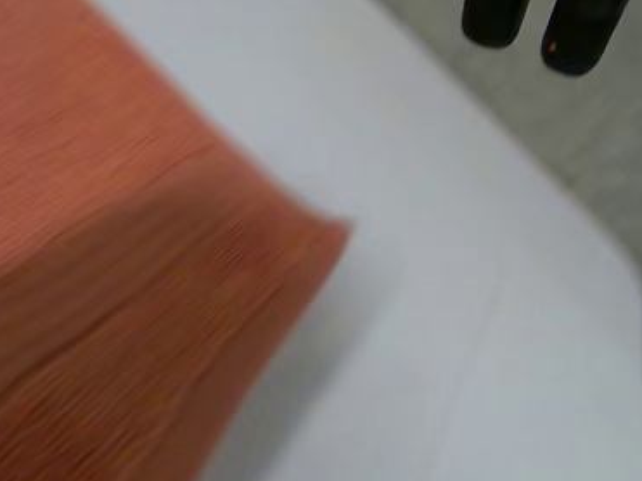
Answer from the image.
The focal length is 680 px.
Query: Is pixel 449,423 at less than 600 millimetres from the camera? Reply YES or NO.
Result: YES
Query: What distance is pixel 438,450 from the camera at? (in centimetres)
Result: The camera is 26.9 centimetres from pixel 438,450.
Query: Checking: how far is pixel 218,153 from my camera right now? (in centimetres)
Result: It's 29.7 centimetres away.
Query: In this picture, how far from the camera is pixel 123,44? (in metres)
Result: Estimated at 0.299 metres.
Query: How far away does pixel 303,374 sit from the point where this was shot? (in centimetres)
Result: That's 24.7 centimetres.
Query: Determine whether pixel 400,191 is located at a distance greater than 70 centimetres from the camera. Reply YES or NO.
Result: NO
